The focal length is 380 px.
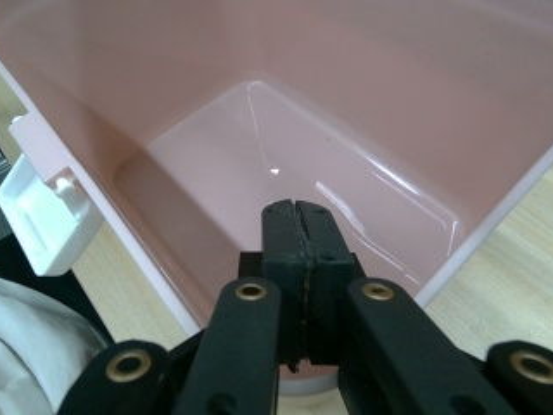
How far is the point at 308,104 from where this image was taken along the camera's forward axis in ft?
0.92

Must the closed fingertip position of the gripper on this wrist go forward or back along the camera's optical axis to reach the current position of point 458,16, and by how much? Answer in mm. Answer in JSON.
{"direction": "forward", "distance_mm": 49}

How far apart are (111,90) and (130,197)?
0.233ft

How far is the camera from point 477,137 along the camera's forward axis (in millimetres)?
191

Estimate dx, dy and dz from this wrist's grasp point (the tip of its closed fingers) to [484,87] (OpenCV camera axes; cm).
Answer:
(9.0, -6.3, 6.0)

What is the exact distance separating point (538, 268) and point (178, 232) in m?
0.21

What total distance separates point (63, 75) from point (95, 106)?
2.8 centimetres

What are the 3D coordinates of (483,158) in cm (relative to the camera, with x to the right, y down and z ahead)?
(10.6, -2.5, 19.6)

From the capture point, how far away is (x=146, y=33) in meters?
0.23

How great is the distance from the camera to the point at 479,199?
214 mm

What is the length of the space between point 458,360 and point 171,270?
18.8 centimetres

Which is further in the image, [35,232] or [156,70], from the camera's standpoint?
[156,70]

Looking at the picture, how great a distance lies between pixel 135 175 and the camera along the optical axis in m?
0.26

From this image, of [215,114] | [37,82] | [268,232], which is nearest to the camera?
[268,232]

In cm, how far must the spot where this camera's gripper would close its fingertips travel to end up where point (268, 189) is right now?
14.0

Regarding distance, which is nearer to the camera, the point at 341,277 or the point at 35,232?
the point at 341,277

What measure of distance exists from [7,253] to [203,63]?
9.32 inches

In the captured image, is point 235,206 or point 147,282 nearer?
point 147,282

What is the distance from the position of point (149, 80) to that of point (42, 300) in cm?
18.3

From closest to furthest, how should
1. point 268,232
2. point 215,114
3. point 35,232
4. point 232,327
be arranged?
point 232,327 → point 268,232 → point 35,232 → point 215,114

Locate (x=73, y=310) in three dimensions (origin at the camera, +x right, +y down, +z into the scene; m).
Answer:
(-0.153, 0.078, 0.274)

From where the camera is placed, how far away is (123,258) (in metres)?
0.23

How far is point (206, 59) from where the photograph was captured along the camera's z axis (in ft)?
0.88

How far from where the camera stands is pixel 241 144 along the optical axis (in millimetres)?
272

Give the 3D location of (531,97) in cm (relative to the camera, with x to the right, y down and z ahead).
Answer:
(10.4, -4.5, 15.7)

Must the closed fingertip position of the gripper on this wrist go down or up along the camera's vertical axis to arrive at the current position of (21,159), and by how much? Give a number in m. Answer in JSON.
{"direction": "up", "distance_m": 0.026}

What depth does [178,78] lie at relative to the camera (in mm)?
262
